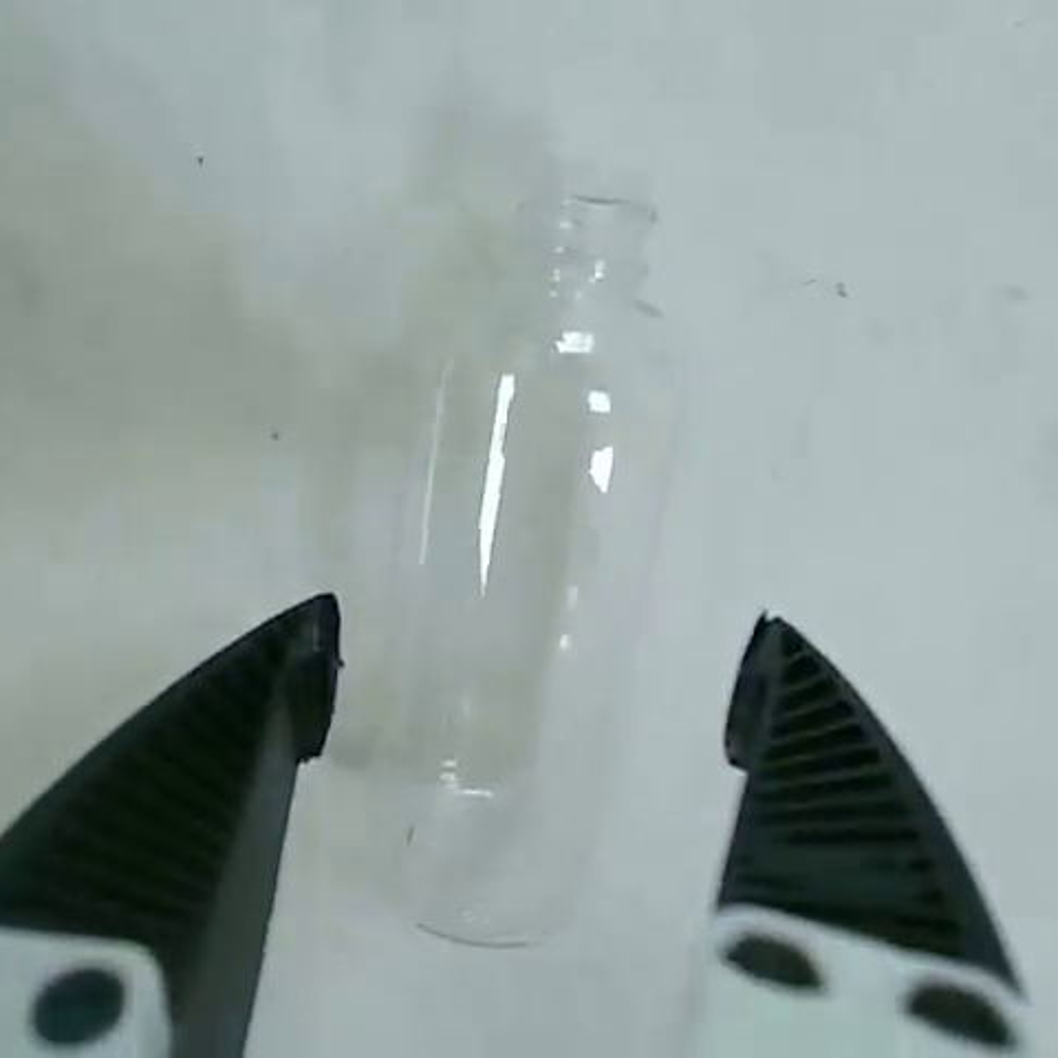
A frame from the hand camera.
Give me the width of the bottle at column 536, row 494, please.
1: 20 centimetres
2: 9 centimetres
3: 4 centimetres
4: 44 centimetres
-> 3
Figure out the length of the bottle at column 536, row 494.
1: 7 centimetres
2: 14 centimetres
-> 2
how far away is the bottle at column 536, row 494 from the camera in this shot
1: 9 centimetres
2: 17 centimetres
-> 2
